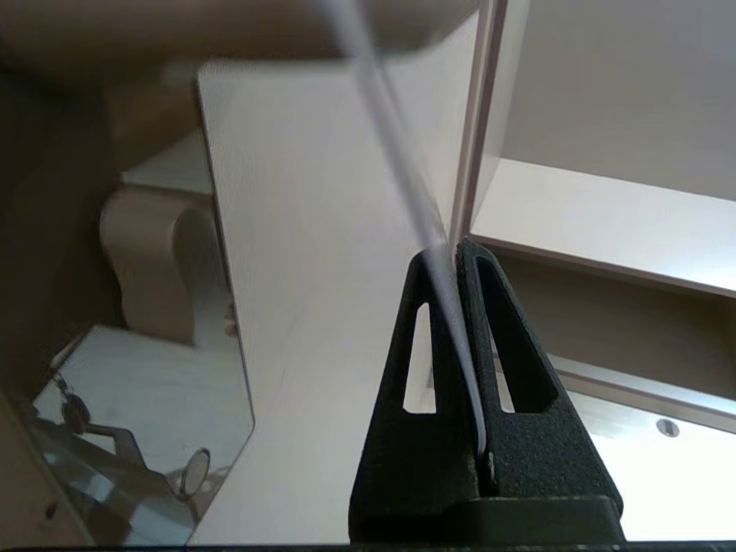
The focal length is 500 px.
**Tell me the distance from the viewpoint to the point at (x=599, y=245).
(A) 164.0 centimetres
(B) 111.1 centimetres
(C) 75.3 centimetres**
(B)

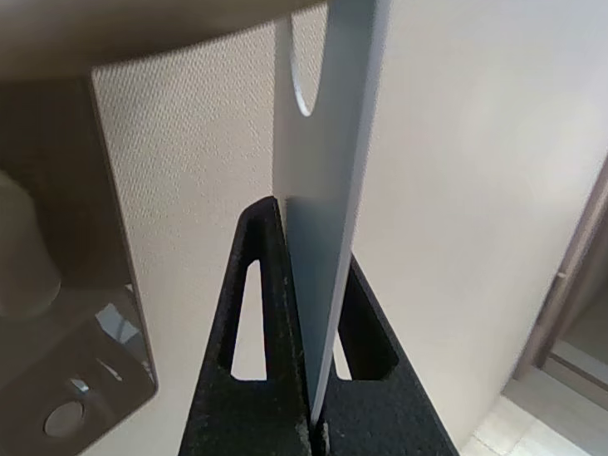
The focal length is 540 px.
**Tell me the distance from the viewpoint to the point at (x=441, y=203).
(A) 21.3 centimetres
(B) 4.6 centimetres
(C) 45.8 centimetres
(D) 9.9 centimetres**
(C)

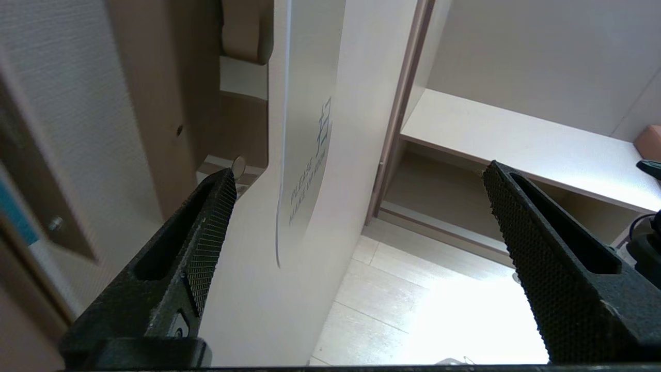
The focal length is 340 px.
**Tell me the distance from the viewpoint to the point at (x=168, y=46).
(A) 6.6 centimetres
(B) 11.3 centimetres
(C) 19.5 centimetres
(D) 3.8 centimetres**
(B)

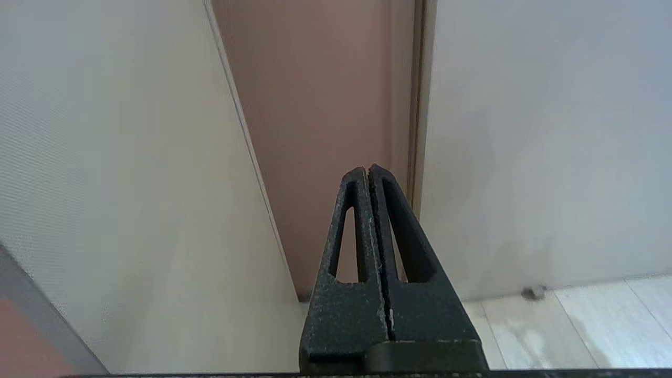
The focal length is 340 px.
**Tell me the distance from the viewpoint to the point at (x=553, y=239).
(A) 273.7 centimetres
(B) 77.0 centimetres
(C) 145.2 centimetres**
(B)

